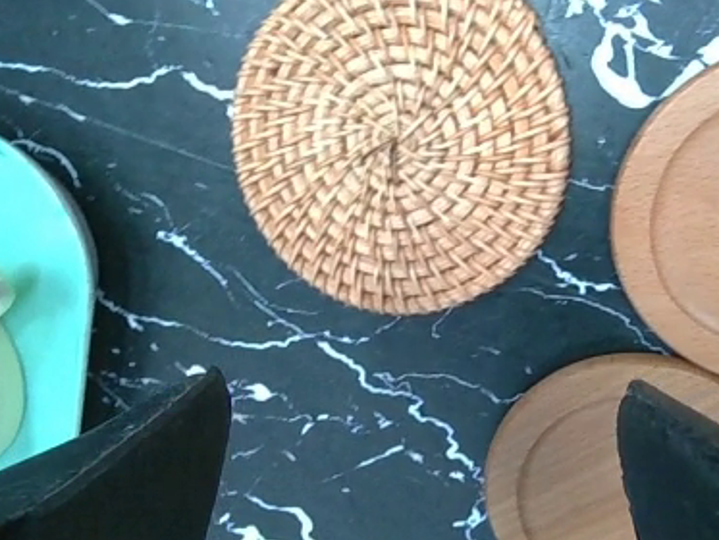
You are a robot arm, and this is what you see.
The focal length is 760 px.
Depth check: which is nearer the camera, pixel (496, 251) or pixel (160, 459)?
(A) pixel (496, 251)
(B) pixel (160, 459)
B
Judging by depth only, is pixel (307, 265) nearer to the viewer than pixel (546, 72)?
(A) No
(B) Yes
A
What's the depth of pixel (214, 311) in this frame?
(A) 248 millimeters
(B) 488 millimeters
A
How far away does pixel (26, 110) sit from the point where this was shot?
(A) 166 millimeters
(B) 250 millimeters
B
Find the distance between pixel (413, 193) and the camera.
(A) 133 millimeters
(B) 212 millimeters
B
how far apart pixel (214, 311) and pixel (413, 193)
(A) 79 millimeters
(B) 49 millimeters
A
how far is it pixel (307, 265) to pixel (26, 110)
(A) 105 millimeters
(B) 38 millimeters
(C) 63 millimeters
A
